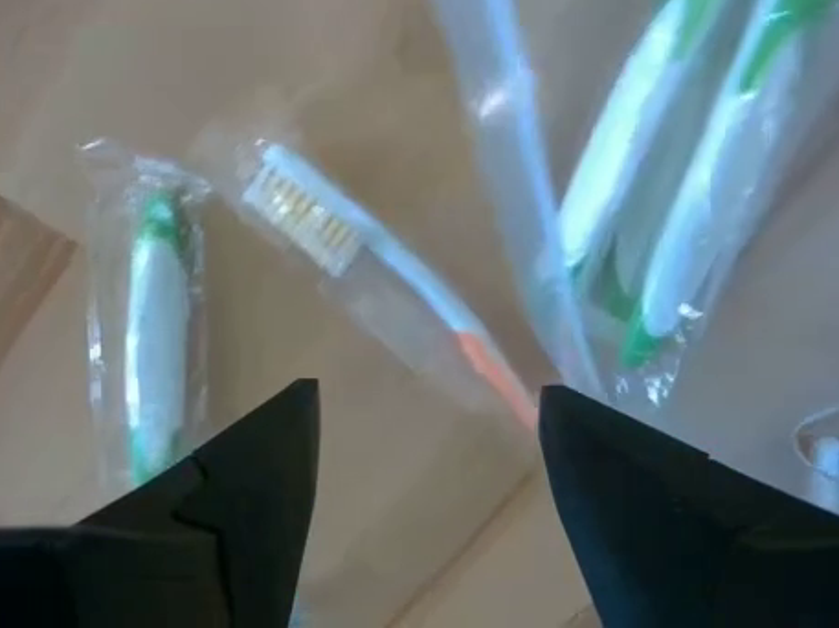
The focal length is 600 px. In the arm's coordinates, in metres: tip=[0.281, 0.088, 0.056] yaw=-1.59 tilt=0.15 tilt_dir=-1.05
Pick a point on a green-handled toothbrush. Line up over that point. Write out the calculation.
Green-handled toothbrush: pixel (158, 335)
Going straight down, the gripper lands at: (393, 325)
Gap right in the image ~ -0.059 m
Gap up in the image ~ 0.002 m
Image right, in the arm's axes = (cos(yaw), sin(yaw)) = (cos(-1.59), sin(-1.59)) = (-0.019, -1.000)
Image up, in the arm's axes = (-sin(yaw), cos(yaw)) = (1.000, -0.019)
Move = gap right * image right + gap up * image up = -0.059 * (-0.019, -1.000) + 0.002 * (1.000, -0.019) = (0.003, 0.059) m
Target = tip + move = (0.281, 0.088) + (0.003, 0.059) = (0.284, 0.147) m
Distance to move = sqrt(0.003**2 + 0.059**2) = 0.059 m
Lined up before the move (within 0.02 m)? 0.059 >= 0.02, so no
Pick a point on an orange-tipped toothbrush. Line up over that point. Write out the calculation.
Orange-tipped toothbrush: pixel (373, 289)
Going straight down, the gripper lands at: (393, 325)
Gap right in the image ~ -0.005 m
Gap up in the image ~ 0.011 m
Image right, in the arm's axes = (cos(yaw), sin(yaw)) = (cos(-1.59), sin(-1.59)) = (-0.019, -1.000)
Image up, in the arm's axes = (-sin(yaw), cos(yaw)) = (1.000, -0.019)
Move = gap right * image right + gap up * image up = -0.005 * (-0.019, -1.000) + 0.011 * (1.000, -0.019) = (0.011, 0.005) m
Target = tip + move = (0.281, 0.088) + (0.011, 0.005) = (0.292, 0.093) m
Distance to move = sqrt(0.011**2 + 0.005**2) = 0.012 m
Lined up before the move (within 0.02 m)? 0.012 < 0.02, so yes
